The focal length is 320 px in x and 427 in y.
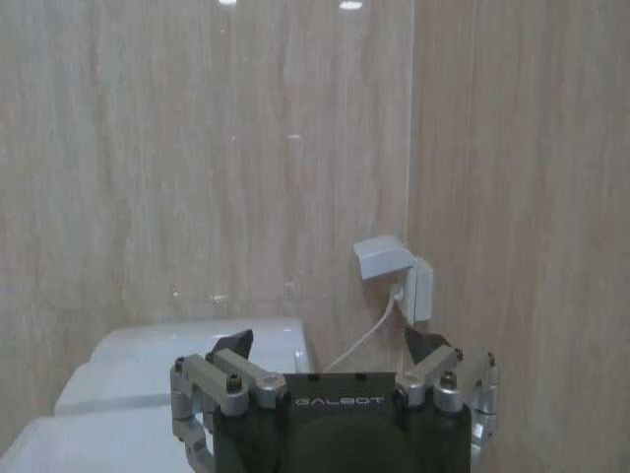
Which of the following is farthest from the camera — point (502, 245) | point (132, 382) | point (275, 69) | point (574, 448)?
point (275, 69)

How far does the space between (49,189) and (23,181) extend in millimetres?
54

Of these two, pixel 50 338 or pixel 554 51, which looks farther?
pixel 50 338

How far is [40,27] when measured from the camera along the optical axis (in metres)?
0.667

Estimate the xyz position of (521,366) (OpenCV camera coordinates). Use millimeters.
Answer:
(262, 120, 409)

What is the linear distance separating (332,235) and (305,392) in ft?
2.090

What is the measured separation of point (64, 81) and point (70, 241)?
260 millimetres

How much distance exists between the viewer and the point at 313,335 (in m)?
0.796

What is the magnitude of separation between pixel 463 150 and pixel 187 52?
1.901 ft

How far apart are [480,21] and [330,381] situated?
0.515m

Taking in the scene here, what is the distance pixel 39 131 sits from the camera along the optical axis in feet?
2.255

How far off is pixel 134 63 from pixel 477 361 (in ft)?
2.564

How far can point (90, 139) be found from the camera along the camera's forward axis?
2.283 ft

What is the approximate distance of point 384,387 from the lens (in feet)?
0.471

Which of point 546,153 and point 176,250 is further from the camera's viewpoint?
point 176,250

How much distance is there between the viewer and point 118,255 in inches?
28.87

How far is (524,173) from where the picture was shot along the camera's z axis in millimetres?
402

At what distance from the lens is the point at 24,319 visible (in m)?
0.732

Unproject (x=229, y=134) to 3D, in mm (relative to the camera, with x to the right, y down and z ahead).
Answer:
(-197, -180, 719)

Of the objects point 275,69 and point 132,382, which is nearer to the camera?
point 132,382

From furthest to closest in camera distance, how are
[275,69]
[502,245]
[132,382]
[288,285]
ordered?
[288,285] > [275,69] > [132,382] > [502,245]

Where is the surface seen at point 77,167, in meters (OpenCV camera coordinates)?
(-0.528, -0.122, 0.701)

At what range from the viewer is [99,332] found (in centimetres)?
75.0
